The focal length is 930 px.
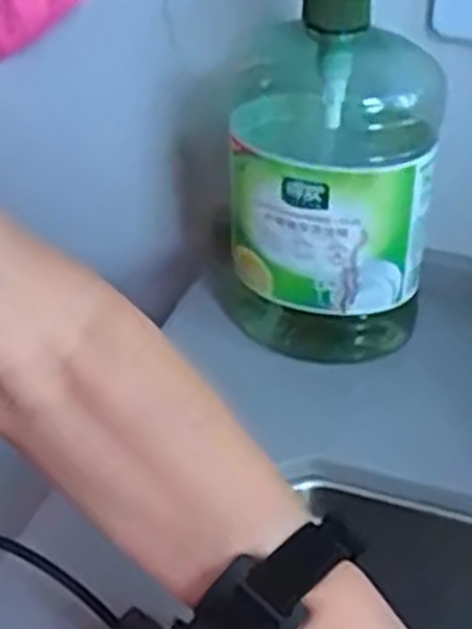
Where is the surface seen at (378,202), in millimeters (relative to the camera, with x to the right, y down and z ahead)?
(79, -62, 508)

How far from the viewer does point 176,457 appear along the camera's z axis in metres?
0.368

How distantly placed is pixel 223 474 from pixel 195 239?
0.324 m

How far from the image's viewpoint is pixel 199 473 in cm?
36.6

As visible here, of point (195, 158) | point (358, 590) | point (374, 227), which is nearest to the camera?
point (358, 590)

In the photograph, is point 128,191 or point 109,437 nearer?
point 109,437

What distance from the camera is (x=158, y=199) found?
67.3cm

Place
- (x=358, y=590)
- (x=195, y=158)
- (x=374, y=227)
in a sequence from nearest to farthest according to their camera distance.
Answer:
1. (x=358, y=590)
2. (x=374, y=227)
3. (x=195, y=158)

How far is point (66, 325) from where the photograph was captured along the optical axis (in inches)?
14.80

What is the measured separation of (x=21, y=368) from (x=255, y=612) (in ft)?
0.424

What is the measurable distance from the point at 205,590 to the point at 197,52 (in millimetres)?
363

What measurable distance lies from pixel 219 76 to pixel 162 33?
0.049 meters

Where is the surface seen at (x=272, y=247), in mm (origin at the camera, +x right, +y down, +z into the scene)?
(22, -39, 544)

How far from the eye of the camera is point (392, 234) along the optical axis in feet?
1.718

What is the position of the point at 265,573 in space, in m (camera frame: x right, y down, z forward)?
(0.012, 0.100, 0.359)

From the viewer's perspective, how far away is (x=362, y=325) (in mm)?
575

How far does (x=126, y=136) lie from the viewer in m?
0.666

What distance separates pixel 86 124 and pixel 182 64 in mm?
97

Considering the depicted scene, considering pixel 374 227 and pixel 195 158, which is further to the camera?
pixel 195 158

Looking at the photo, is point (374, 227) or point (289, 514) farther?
point (374, 227)

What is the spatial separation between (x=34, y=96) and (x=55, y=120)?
22 mm

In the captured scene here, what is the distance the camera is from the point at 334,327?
1.892ft

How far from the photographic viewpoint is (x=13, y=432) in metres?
0.388
